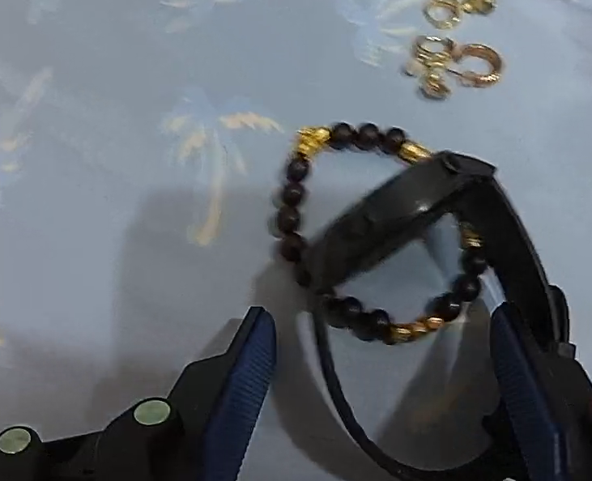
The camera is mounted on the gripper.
How far is point (x=443, y=365) from me, looking through this camera? -> 12.8 cm, roughly.
Please compute the straight-line distance between point (x=83, y=329) and point (x=255, y=389). -> 6.3 cm
Which of these two is further from the camera: point (x=255, y=389), point (x=511, y=98)? -> Probably point (x=511, y=98).
Compared to point (x=471, y=289), how much farther from the lens is point (x=103, y=101)? -> Just about 3.8 cm.
Depth comparison between point (x=478, y=27) and point (x=83, y=329): which is farther? -> Point (x=478, y=27).
Distance of point (x=511, y=98) relative to point (x=443, y=365)? -> About 9.4 cm, straight-line.
Please give distance of point (x=103, y=101) from point (x=478, y=27). -> About 14.4 cm.
